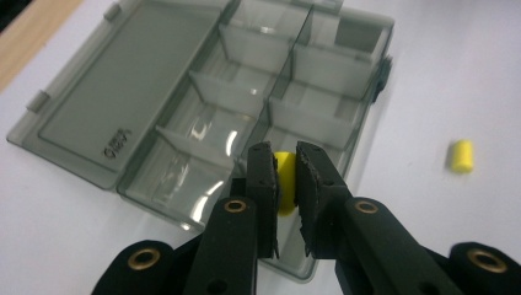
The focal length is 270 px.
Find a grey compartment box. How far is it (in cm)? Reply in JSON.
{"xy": [195, 79], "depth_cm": 20.1}
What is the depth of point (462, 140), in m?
0.198
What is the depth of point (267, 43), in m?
0.208
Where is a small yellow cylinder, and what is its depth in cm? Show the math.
Pixel: (462, 164)
Opposite edges: (462, 140), (462, 172)
Apparent span = 172 − 140 = 32 px
Actual span ≈ 2.4 cm
Distance from the camera = focal length × actual span / apparent span = 270 × 2.4 / 32 = 20.2 cm
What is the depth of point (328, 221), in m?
0.067
